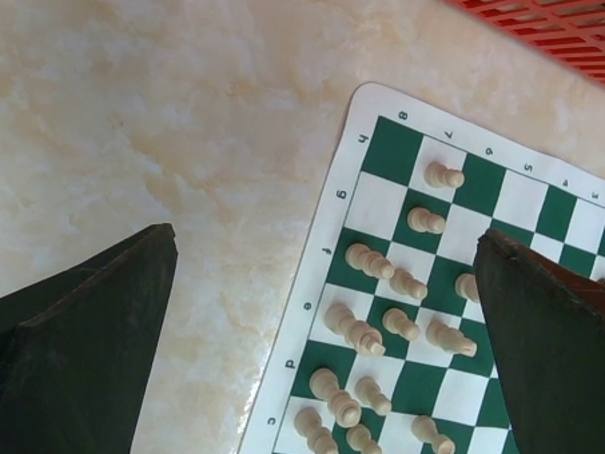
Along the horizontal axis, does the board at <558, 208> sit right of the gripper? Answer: yes
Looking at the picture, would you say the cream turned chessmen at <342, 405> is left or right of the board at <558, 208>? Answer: left
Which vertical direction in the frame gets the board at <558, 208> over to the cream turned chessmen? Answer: down
